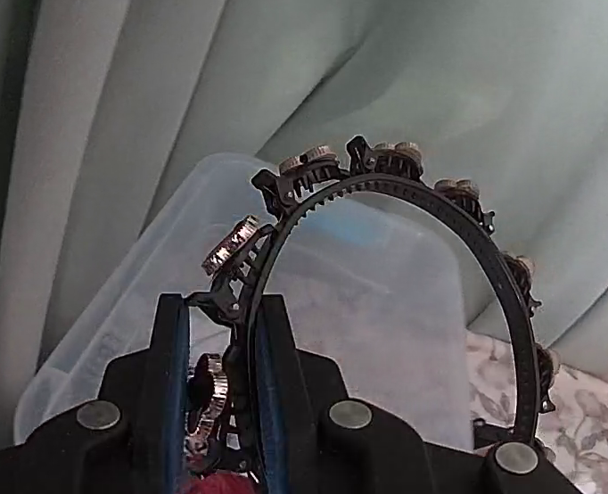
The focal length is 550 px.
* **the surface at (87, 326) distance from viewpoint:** 9.2 inches
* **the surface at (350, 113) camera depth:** 16.5 inches
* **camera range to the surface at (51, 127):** 9.6 inches
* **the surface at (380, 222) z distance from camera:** 16.3 inches
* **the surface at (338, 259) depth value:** 16.7 inches
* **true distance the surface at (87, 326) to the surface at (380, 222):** 9.6 inches
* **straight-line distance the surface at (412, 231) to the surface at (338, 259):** 2.5 inches
